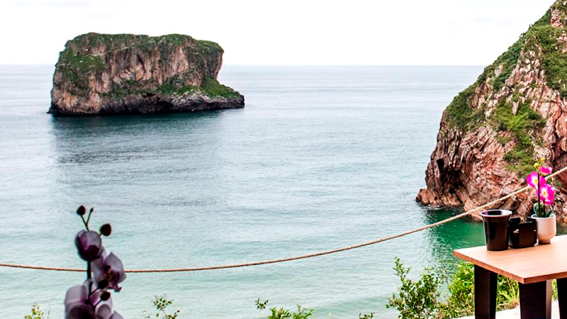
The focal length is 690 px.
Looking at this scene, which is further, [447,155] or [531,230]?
[447,155]

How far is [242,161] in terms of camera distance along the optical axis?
50.8 meters

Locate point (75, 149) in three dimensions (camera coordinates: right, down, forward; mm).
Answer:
(-17069, -785, 56344)

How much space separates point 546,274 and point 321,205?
30926mm

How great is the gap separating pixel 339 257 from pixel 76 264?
10.5 metres

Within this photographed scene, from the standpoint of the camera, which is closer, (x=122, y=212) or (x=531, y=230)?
(x=531, y=230)

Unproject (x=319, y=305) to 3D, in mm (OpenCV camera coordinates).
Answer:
(1016, 4156, 19500)

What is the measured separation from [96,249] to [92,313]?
0.41 ft

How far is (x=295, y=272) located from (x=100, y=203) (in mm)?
17660

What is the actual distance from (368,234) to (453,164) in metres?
4.66

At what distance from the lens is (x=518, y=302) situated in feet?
18.4

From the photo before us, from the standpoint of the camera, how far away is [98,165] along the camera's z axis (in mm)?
49406

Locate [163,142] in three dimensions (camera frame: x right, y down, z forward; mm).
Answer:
(-10246, -1420, 58562)

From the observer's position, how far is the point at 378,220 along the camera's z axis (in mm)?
30562

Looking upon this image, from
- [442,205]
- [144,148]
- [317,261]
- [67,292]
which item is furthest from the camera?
[144,148]

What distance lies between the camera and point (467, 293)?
6.34m

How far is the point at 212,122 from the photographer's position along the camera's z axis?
74062 mm

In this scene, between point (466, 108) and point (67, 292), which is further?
point (466, 108)

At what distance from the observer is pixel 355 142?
5691 cm

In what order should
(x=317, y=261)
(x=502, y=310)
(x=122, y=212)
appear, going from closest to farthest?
(x=502, y=310) → (x=317, y=261) → (x=122, y=212)

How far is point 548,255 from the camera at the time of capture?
4.24 meters

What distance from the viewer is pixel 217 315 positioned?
18.9 meters

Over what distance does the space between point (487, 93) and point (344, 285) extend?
36.1ft
